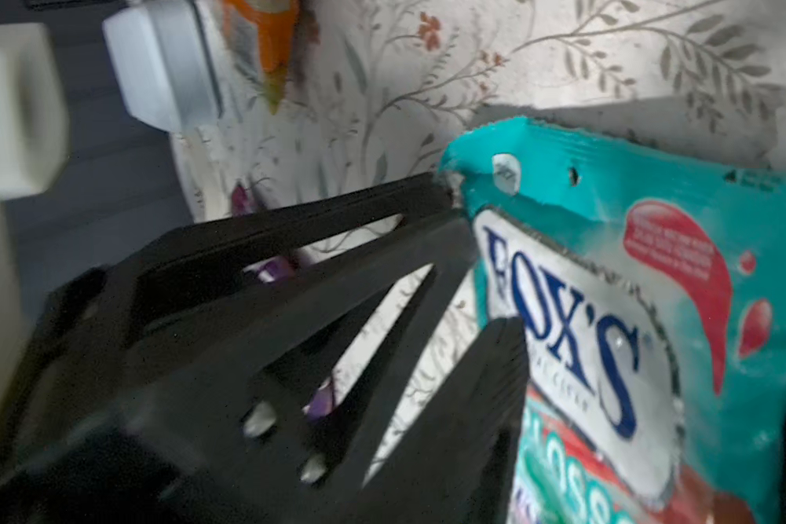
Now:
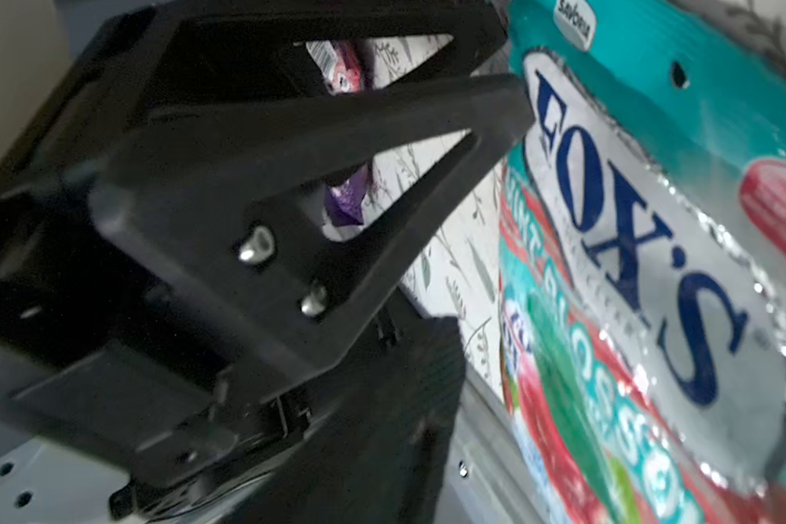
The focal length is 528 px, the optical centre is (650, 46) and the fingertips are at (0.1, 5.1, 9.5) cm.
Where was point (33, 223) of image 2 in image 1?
[27, 507]
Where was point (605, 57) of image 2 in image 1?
[528, 191]
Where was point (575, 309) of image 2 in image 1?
[549, 420]
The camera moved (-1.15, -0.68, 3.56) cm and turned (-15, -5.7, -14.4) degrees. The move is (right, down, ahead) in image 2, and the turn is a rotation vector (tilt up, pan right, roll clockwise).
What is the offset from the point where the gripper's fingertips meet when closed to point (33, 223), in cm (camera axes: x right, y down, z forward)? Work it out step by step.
Match in image 1: (27, 507)
Lens distortion: small
Without the rotation = (27, 507) rotated by (15, 5.7, 14.4) degrees = (147, 157)
Shift in x = 147 − 33 = 114 px
Pixels from centre = 147 − 650 = -503 px
Depth = (focal length × move right − pixels from centre × move ahead) ÷ shift = (528 × (-1.15) − (-503) × 3.56) ÷ 114 = (-607.2 − (-1790.68)) ÷ 114 = 1183.48 ÷ 114 = 10.4 cm
Right of the camera ≈ -12.2 cm
Down from the camera ≈ 3.3 cm
From the fingertips = (right, down, depth) − fingertips = (-12.2, 3.3, 10.4) − (0.1, 5.1, 9.5) = (-12.3, -1.8, 0.9) cm
Between the fingers? no
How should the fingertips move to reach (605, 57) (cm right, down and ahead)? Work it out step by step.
Match in image 1: (528, 191)
Lens distortion: small, but non-square pixels can throw off triangulation
Estimated depth ≈ 11.6 cm
Right of the camera = (x − centre x) × depth ÷ focal length = (605 − 650) × 11.6 ÷ 528 = -1.0 cm
Down from the camera = (y − centre y) × depth ÷ focal length = (57 − 46) × 11.6 ÷ 528 = 0.2 cm
From the fingertips = (right, down, depth) − fingertips = (-1.0, 0.2, 11.6) − (0.1, 5.1, 9.5) = (-1.1, -4.9, 2.1) cm
Between the fingers? no
